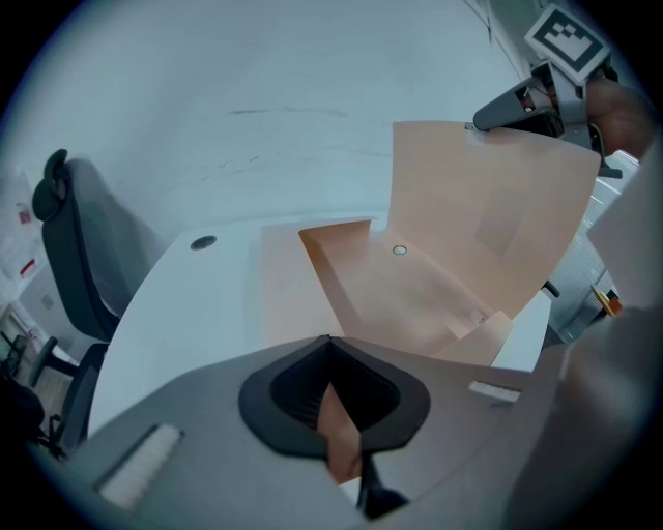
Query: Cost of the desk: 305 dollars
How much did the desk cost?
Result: The desk cost 305 dollars.
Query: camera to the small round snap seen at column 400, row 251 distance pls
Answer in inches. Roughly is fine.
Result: 12 inches
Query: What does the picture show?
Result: A hand-held gripper holds up the flap of an open peach-coloured folder on a white table, with an office chair off to the left.
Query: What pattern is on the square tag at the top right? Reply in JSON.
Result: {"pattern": "black and white blocky marker"}
